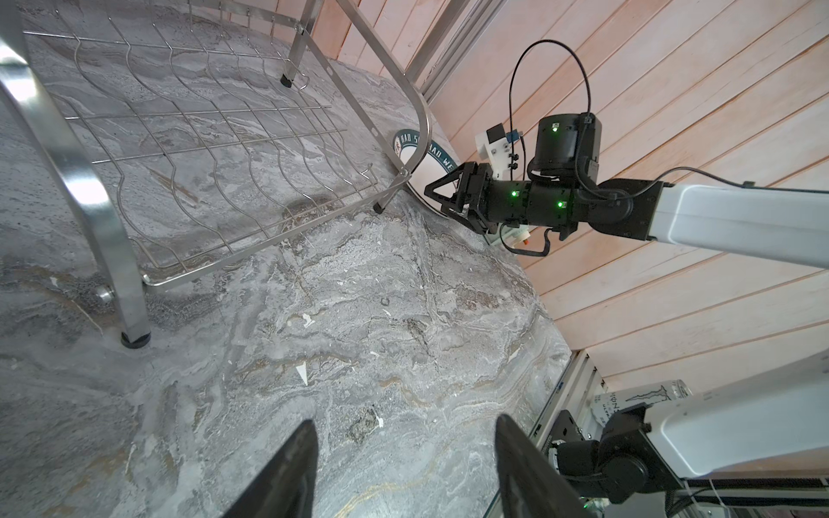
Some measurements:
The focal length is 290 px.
Measured at the fingertips, my distance to the dish rack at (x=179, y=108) is 38.4 centimetres.
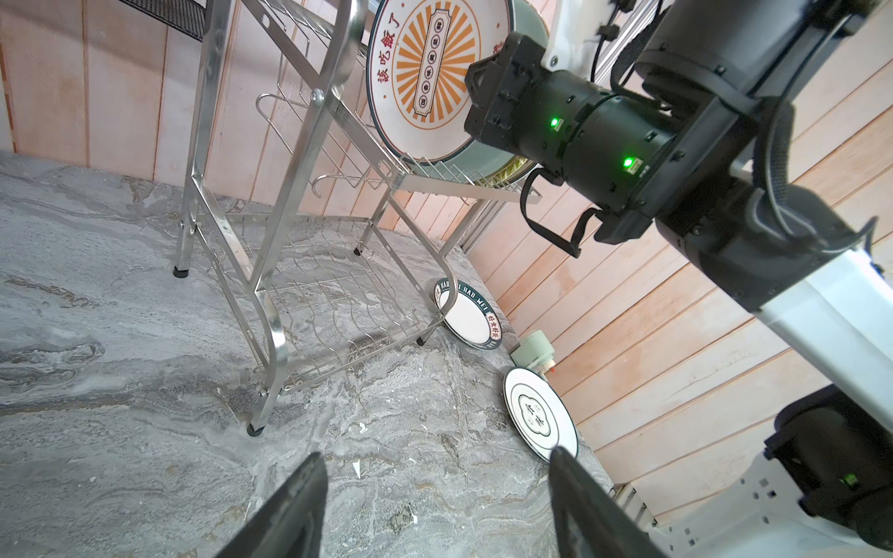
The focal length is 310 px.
Measured at the fingertips, my distance to the white sunburst plate at (x=429, y=37) is 36.9 centimetres.
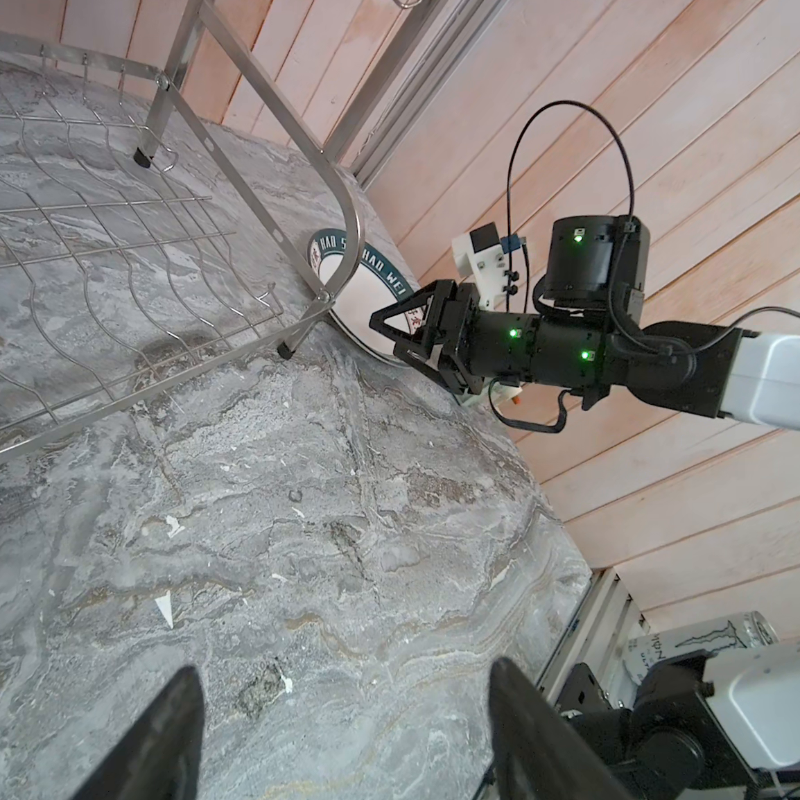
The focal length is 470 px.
Measured at the fingertips, my distance to the dish rack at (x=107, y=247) is 39.9 centimetres.
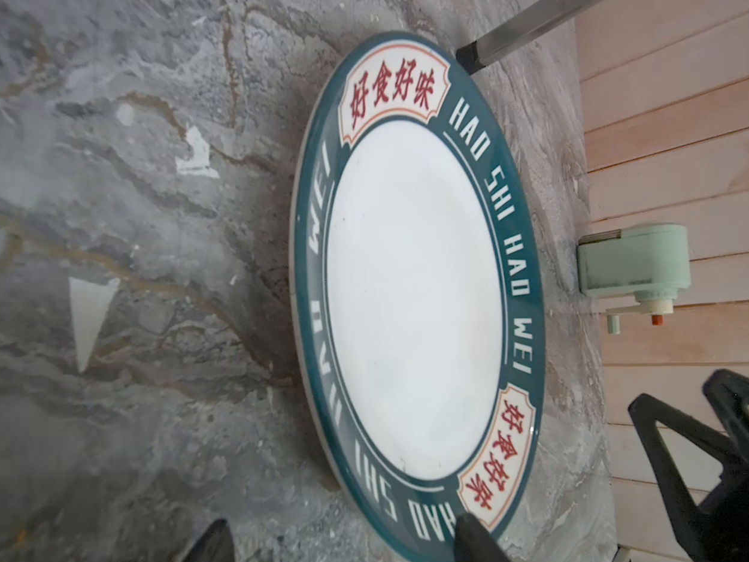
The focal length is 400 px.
Measured at the fingertips, my distance to the lettered plate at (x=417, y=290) is 11.0 centimetres.
